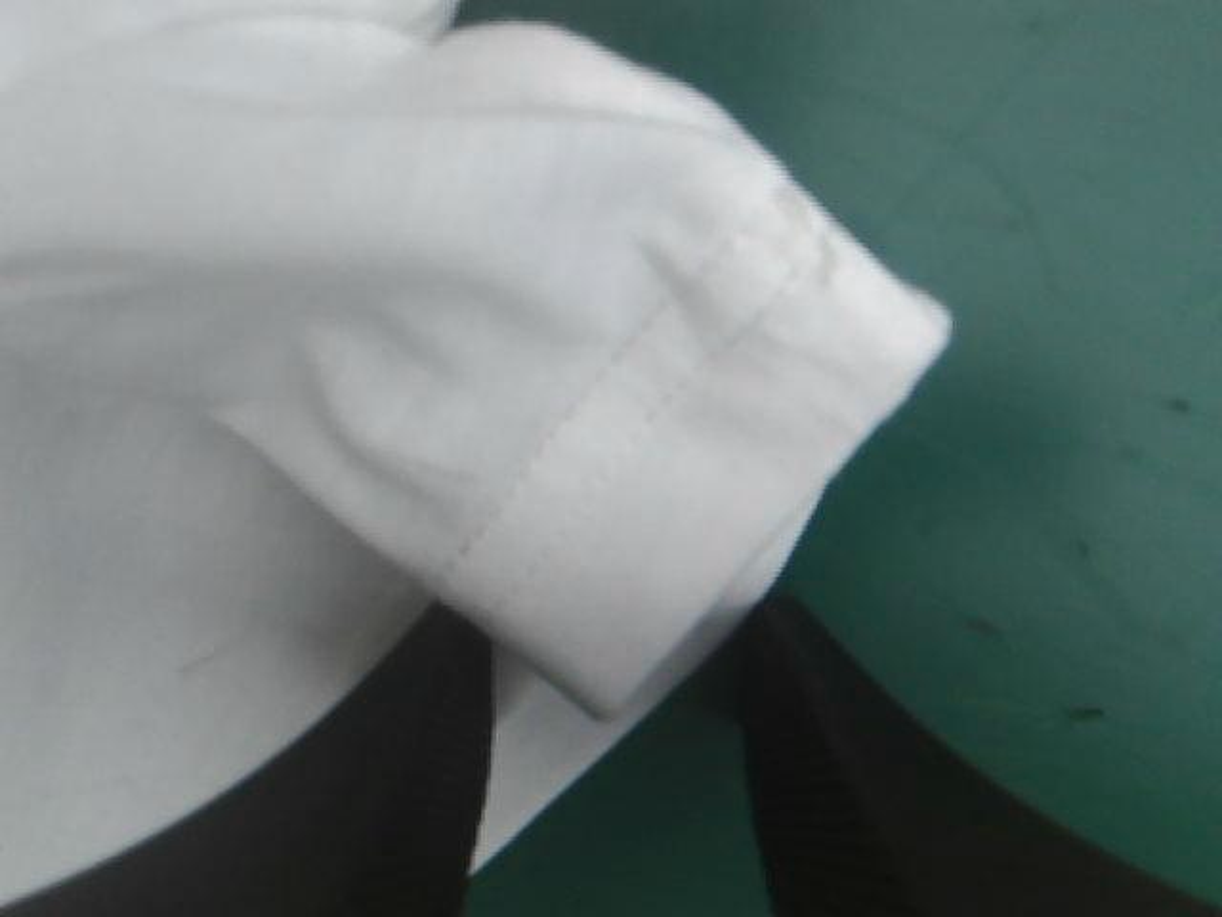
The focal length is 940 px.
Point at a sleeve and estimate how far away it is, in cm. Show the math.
Pixel: (485, 277)
Opposite edges: (72, 61), (812, 501)
Size in pixels = √((812 - 72)² + (501 - 61)²) = 861 px
Actual size ≈ 8.2 cm
Depth = focal length · actual size / size in pixels = 940 · 8.2 / 861 = 9.0 cm
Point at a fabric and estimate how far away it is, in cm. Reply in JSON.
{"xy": [388, 319], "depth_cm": 8.7}
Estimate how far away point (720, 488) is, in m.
0.10
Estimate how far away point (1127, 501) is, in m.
0.10
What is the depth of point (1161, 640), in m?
0.11
